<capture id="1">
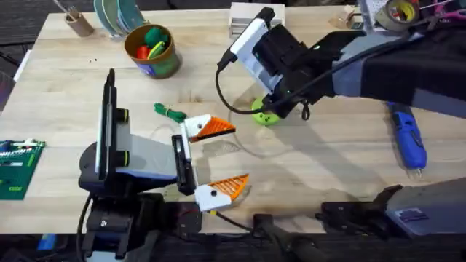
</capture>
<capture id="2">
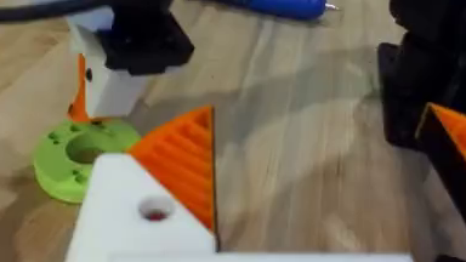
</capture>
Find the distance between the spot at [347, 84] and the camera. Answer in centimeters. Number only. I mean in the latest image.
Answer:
51.7
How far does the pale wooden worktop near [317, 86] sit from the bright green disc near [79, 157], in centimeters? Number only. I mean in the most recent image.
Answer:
27.2
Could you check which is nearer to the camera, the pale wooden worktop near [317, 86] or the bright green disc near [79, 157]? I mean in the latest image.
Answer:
bright green disc
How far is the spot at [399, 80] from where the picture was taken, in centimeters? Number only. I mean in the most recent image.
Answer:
47.3
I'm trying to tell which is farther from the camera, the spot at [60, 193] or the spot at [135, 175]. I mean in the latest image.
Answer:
spot at [60, 193]
